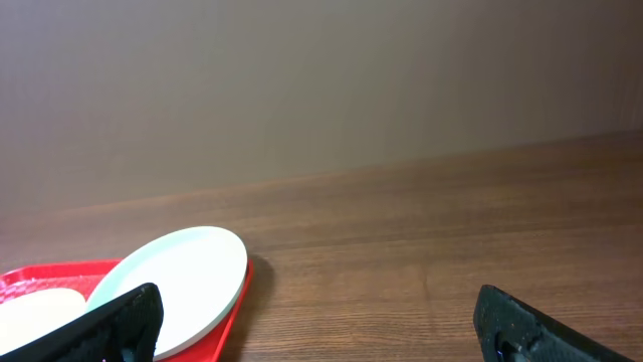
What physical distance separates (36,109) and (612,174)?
96.7 centimetres

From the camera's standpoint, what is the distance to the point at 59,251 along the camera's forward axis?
1.754ft

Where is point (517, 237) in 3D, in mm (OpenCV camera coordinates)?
(232, 67, 377)

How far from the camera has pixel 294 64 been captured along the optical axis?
0.55 m

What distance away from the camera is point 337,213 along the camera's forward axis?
0.50 metres

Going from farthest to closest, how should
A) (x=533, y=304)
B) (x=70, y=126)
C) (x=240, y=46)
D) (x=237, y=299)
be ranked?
(x=70, y=126), (x=240, y=46), (x=237, y=299), (x=533, y=304)

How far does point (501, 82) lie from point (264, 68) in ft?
1.34

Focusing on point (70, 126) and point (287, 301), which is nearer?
point (287, 301)

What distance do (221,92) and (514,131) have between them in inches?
21.09

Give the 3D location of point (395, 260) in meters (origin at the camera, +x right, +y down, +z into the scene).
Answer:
(0.089, 0.094, 0.379)

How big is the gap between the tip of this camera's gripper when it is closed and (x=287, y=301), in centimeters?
27.4

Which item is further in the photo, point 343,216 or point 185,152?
point 185,152

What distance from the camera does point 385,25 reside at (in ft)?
1.72

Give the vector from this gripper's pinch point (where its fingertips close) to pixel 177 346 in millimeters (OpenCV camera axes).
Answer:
(-126, 114, 194)

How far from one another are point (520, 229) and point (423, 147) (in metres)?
0.26

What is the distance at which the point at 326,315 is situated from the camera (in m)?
0.32

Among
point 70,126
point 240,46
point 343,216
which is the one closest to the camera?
point 343,216

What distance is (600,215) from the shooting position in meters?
0.39

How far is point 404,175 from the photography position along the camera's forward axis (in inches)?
22.44

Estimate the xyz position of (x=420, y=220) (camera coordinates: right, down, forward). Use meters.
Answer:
(0.138, 0.055, 0.441)

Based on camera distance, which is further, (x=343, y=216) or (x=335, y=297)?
(x=343, y=216)

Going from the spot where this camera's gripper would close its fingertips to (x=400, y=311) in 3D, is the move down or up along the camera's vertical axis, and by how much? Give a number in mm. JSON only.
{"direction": "down", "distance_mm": 92}

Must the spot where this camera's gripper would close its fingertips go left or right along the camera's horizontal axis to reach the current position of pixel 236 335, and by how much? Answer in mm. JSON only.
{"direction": "left", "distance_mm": 81}

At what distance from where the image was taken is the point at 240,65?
0.56 metres

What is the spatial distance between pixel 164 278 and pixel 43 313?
5.75 inches

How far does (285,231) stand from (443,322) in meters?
0.25

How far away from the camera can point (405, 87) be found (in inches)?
22.26
